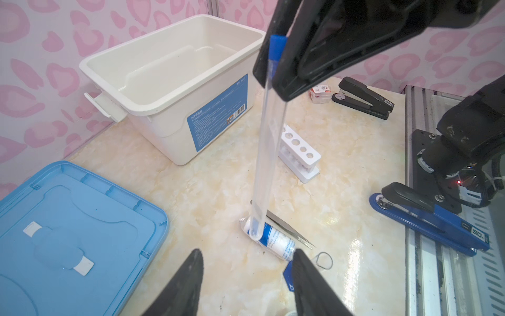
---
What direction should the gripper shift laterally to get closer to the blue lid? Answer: left
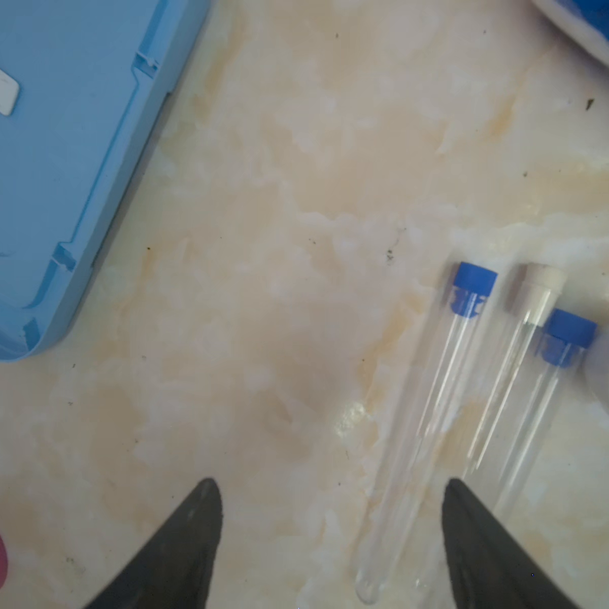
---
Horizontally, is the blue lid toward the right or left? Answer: right
